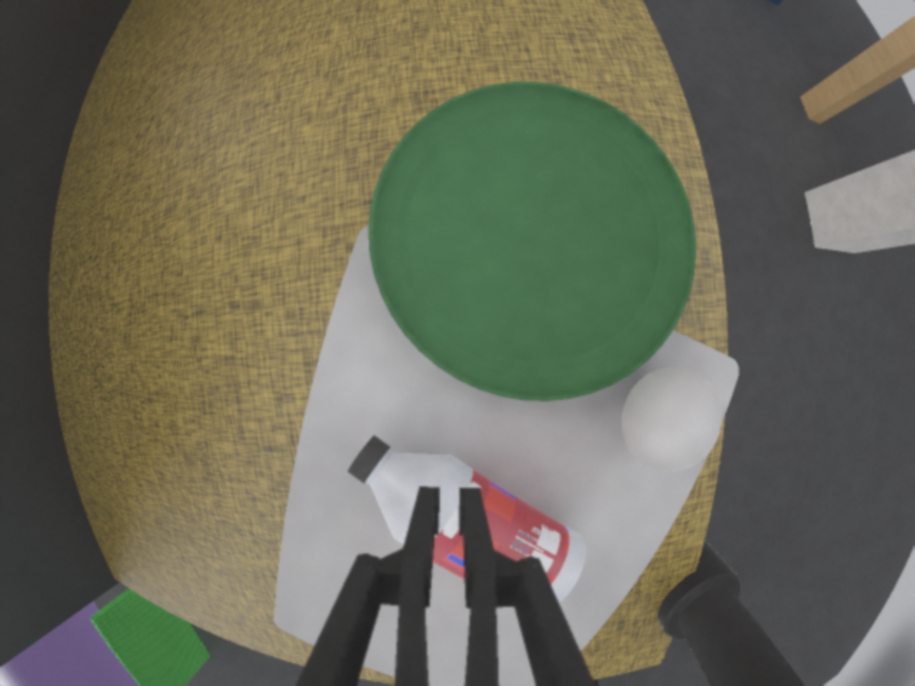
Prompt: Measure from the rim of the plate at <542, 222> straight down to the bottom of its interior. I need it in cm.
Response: 1.5 cm

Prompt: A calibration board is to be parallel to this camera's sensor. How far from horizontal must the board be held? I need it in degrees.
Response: 6 deg

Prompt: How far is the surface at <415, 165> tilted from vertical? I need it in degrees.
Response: 63 deg

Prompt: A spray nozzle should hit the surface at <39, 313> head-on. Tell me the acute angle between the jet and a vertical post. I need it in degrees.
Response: 90 deg

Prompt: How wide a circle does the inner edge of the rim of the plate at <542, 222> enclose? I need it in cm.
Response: 21.4 cm

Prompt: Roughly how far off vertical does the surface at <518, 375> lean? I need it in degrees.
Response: 62 deg

